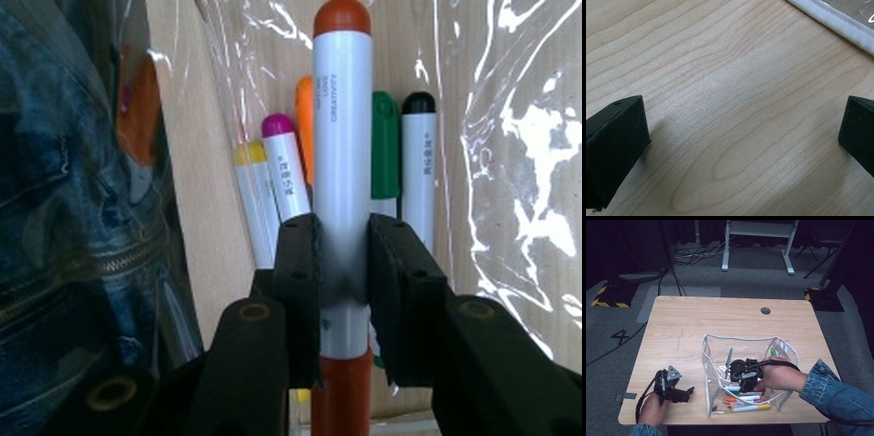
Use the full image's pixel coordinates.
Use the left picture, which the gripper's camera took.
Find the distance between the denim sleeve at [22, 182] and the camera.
21.1cm
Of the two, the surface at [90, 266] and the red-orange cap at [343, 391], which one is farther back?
the surface at [90, 266]
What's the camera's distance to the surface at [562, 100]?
17.4cm
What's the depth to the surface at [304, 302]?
7.4cm
